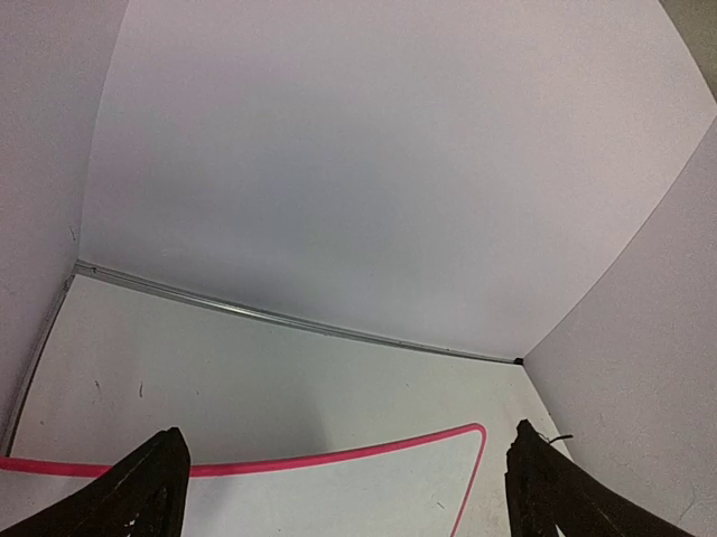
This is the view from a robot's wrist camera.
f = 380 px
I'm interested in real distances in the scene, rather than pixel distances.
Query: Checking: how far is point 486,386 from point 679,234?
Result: 62.7 cm
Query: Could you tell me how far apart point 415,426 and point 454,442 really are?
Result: 36.8 cm
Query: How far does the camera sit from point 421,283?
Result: 75.4 cm
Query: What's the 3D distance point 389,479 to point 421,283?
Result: 51.7 cm
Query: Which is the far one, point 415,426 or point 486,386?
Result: Point 486,386
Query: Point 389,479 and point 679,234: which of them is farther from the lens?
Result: Point 679,234
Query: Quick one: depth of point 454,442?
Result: 30.8 cm
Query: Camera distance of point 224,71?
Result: 45.1 cm
